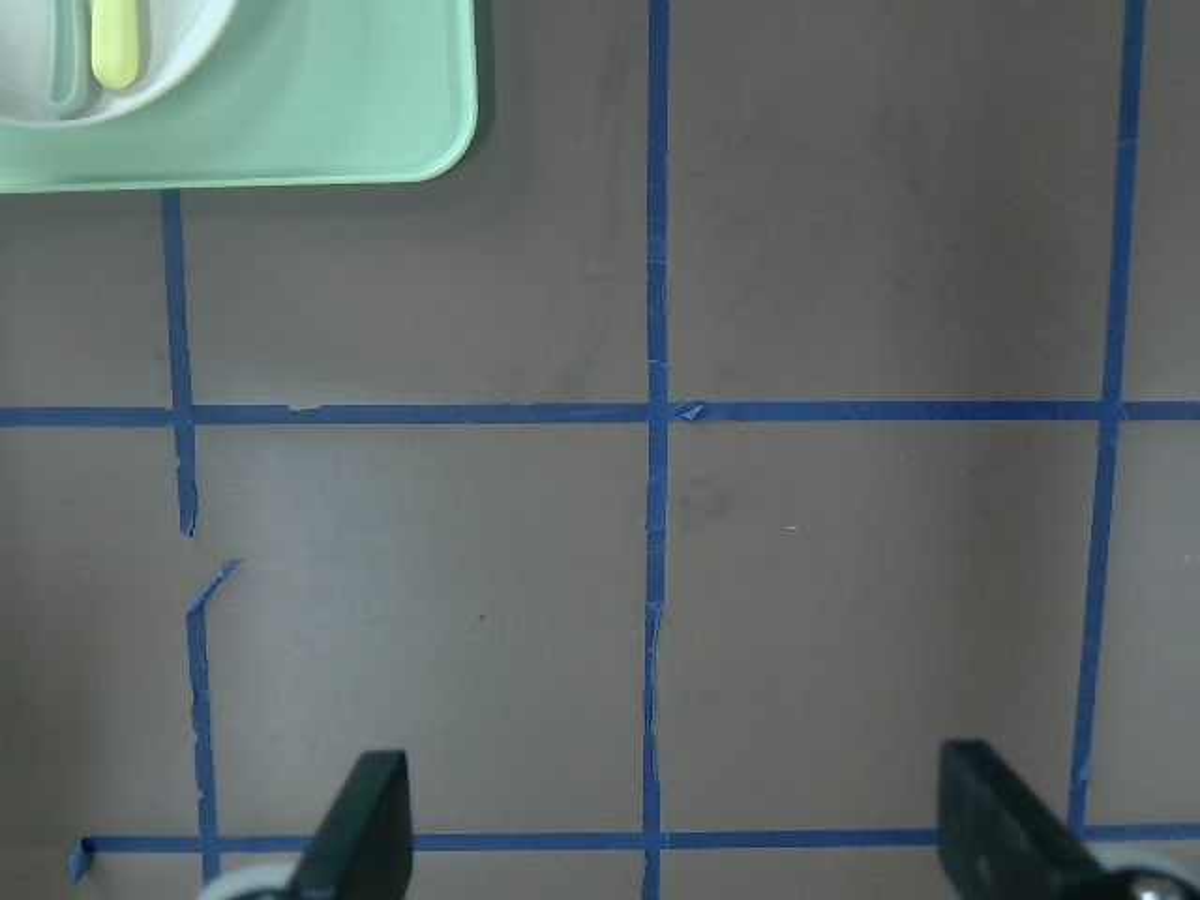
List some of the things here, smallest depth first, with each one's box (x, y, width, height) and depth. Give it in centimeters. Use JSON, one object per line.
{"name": "pale green handled utensil", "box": [92, 0, 49, 90], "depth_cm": 40.8}
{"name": "pale green handled utensil", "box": [49, 0, 41, 118], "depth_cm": 41.8}
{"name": "white bowl", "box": [0, 0, 236, 128], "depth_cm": 42.0}
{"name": "light green tray", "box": [0, 0, 476, 193], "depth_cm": 42.4}

